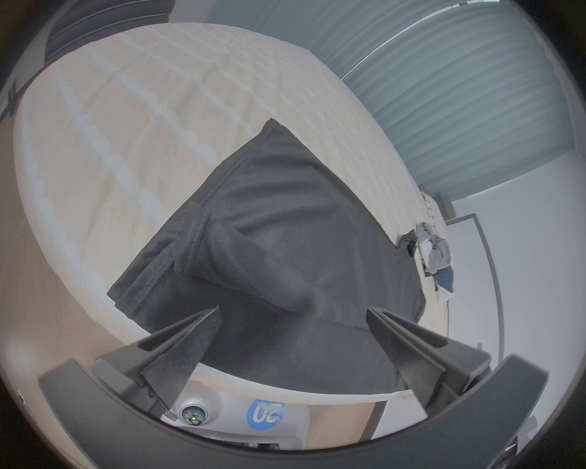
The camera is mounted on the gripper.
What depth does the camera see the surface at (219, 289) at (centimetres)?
11.1 cm
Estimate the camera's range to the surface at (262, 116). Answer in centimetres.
20.4 cm
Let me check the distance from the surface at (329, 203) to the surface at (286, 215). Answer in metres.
0.080 m
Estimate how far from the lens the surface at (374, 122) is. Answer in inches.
31.5 in
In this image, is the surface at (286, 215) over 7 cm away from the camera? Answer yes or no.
yes
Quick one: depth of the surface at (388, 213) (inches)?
15.1 in
